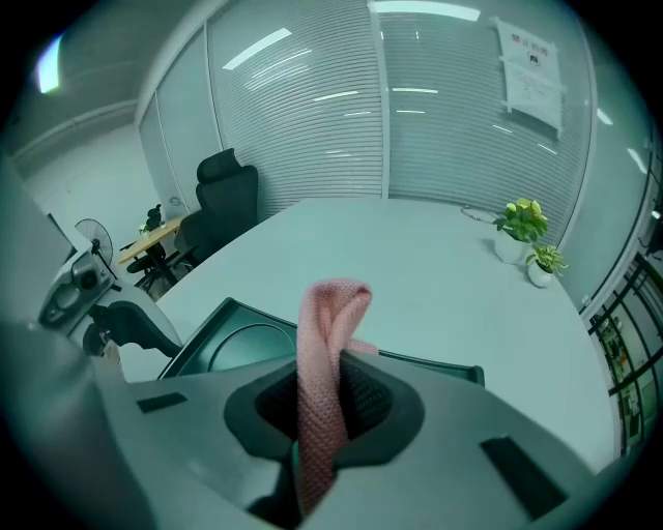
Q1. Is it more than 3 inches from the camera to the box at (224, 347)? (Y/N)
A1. Y

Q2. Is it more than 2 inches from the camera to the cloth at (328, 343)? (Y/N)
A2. Y

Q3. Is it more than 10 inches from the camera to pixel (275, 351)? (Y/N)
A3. N

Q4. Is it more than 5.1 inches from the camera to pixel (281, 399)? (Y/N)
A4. N

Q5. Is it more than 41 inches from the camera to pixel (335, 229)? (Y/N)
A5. N

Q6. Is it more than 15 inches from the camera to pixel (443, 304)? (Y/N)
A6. N

